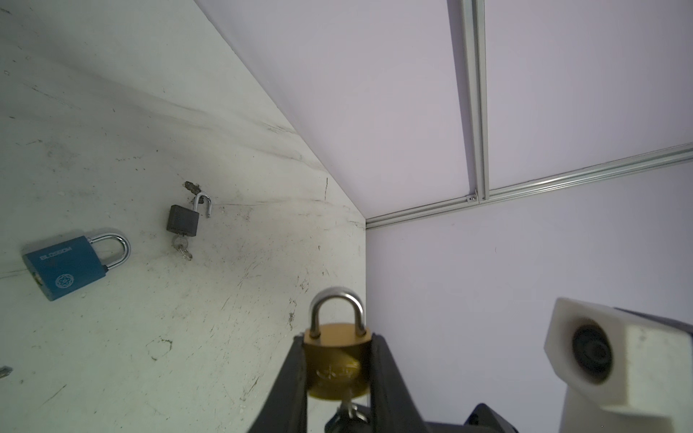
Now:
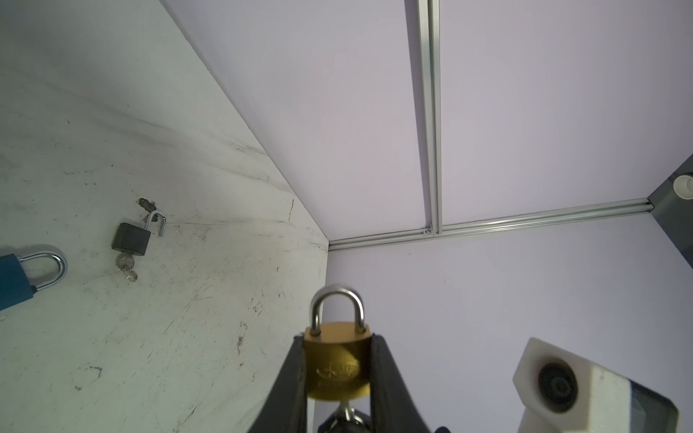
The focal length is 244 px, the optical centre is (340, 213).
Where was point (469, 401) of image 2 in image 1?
[533, 373]
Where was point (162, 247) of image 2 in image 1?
[210, 228]
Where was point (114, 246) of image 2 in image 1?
[168, 227]
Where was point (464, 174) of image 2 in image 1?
[514, 127]
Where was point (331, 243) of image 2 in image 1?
[368, 220]
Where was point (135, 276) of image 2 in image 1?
[190, 256]
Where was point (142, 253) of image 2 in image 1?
[193, 234]
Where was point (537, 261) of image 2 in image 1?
[609, 219]
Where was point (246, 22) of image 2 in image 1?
out of view
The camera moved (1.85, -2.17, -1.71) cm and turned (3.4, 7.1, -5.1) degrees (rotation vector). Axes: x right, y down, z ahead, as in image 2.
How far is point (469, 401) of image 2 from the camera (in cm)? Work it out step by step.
In image 1: (533, 373)
Lens distortion: small, but non-square pixels can throw off triangulation
Depth ≈ 61.3 cm
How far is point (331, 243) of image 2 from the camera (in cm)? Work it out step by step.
In image 1: (368, 220)
Lens distortion: small
Without the rotation = (368, 220) rotated by (-3.4, -7.1, 5.1) degrees = (336, 236)
Shift in y = 236 - 243 = -7 px, too small to triangulate
Depth ≈ 94.6 cm
